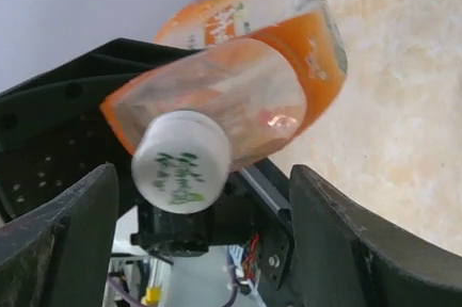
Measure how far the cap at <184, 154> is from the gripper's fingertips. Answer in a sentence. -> From the end effector fingertips to the cap at <184, 154> it is 0.4 in.
